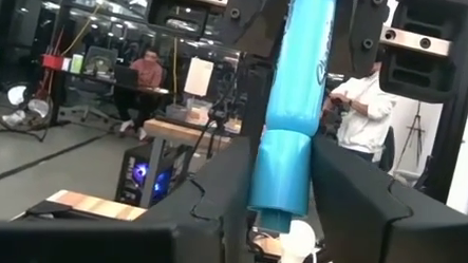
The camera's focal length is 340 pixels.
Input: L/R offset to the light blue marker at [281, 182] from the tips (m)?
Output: left by 0.002
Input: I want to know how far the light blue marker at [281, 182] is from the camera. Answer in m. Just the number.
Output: 0.093
